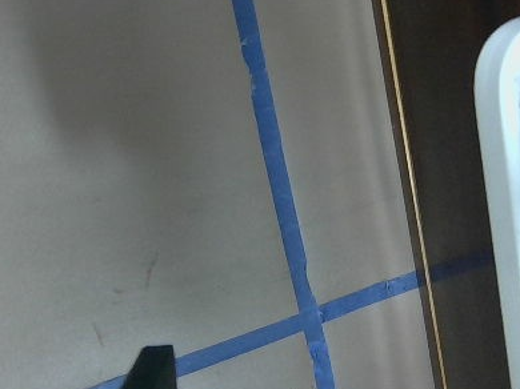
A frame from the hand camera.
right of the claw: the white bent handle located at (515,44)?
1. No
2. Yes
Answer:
2
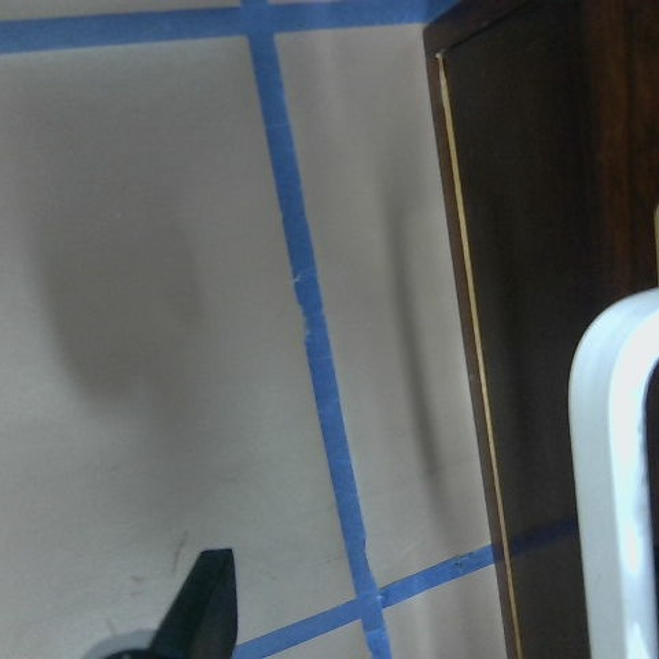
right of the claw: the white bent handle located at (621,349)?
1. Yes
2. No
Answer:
1
